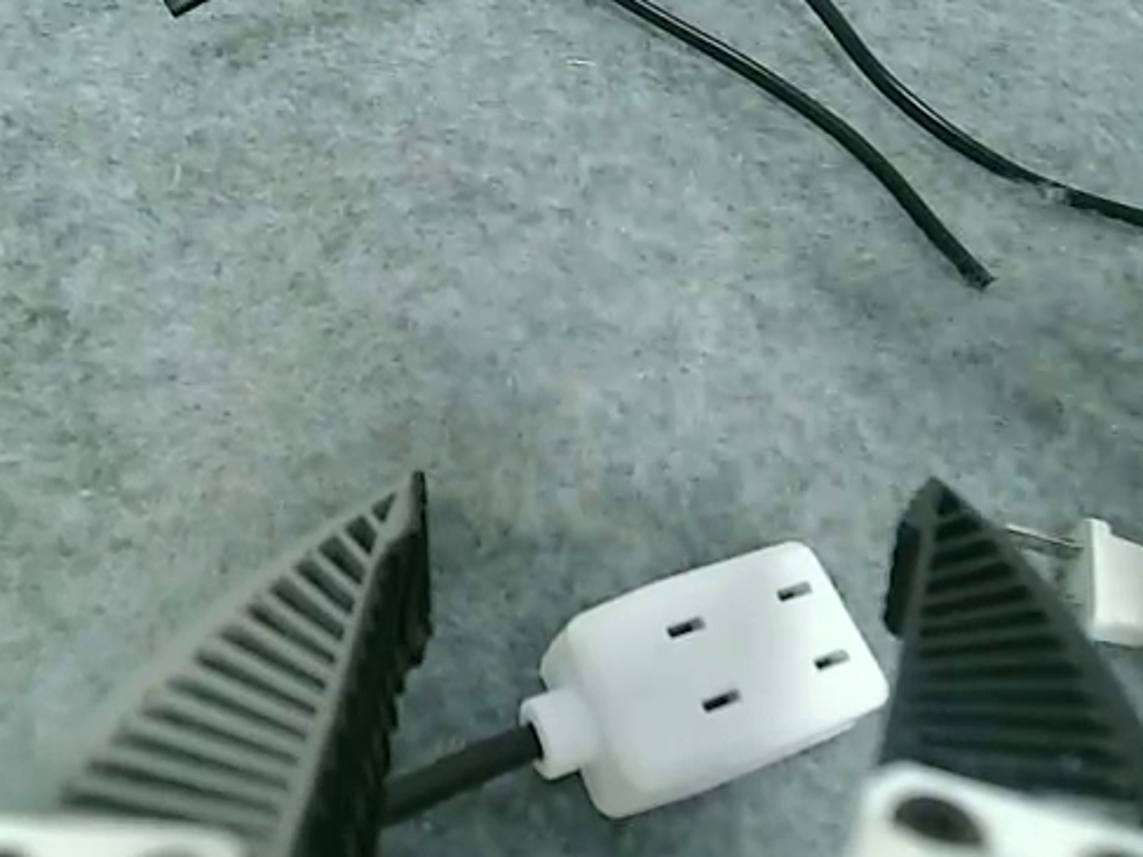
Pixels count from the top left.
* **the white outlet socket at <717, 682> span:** 5.6 centimetres
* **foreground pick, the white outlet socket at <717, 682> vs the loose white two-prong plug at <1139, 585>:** the white outlet socket
